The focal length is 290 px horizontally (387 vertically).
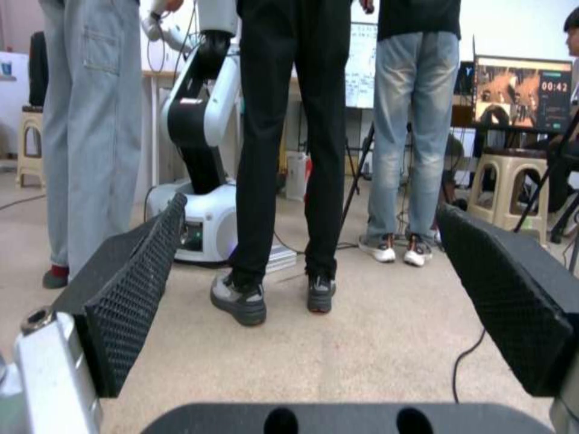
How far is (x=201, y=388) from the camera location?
2.247ft

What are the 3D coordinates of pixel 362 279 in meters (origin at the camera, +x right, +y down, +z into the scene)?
(0.309, 0.203, 1.260)

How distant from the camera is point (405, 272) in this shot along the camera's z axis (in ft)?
4.453

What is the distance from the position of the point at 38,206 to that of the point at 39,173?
0.857m

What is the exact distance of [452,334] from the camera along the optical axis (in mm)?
956

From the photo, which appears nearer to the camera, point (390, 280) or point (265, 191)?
point (265, 191)

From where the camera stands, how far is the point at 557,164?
1.848 meters

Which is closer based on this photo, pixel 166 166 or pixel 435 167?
pixel 435 167

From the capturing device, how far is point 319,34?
86.1cm

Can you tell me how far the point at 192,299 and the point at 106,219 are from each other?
1.093 ft

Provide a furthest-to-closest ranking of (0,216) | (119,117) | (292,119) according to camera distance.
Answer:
(292,119)
(0,216)
(119,117)

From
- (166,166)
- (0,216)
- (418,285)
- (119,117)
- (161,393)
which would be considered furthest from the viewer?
(166,166)

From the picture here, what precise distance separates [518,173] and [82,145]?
218.1 centimetres

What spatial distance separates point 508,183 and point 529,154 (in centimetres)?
16.3

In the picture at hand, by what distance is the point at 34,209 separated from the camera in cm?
184.4

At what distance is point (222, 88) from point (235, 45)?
22.5 cm

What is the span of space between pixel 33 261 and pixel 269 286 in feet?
3.209

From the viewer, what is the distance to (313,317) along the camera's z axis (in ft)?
3.240

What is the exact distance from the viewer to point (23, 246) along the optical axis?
131.9cm

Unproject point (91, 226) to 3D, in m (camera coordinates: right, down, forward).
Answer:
(-0.594, 0.021, 0.867)

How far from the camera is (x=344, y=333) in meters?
0.919

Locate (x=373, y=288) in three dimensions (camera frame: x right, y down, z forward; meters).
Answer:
(0.341, 0.219, 1.199)

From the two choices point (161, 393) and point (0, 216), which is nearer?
point (161, 393)
